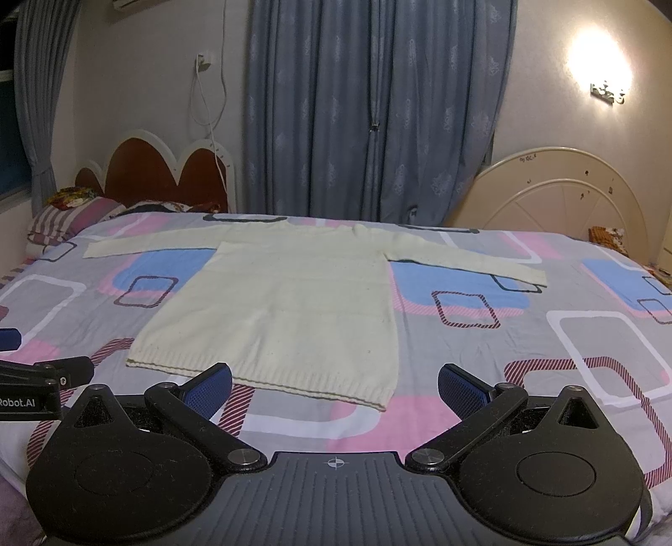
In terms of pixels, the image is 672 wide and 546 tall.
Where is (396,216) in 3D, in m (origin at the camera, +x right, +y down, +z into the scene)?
(0.314, -0.394, 1.609)

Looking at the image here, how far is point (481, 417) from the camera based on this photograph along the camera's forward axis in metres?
0.071

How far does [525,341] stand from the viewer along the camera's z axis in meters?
0.413

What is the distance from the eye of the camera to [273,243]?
69.4 centimetres

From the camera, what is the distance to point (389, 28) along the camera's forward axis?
1175 mm

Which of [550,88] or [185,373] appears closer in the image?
[185,373]

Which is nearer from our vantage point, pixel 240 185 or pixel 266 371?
pixel 266 371

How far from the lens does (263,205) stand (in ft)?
5.488

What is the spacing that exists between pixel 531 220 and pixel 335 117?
128.6cm

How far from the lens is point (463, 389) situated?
0.107m

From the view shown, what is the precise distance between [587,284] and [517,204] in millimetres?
1205

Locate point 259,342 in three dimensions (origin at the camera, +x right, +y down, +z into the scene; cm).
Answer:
(-10.2, 6.8, 40.2)

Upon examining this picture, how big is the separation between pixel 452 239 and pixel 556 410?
76.7 centimetres

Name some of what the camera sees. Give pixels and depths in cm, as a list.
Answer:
- cream arched headboard [555,193]: 150.2 cm

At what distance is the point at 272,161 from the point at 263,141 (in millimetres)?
131

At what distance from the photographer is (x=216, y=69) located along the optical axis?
4.516ft

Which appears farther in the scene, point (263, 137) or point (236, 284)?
point (263, 137)

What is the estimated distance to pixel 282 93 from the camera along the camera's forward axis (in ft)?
4.436
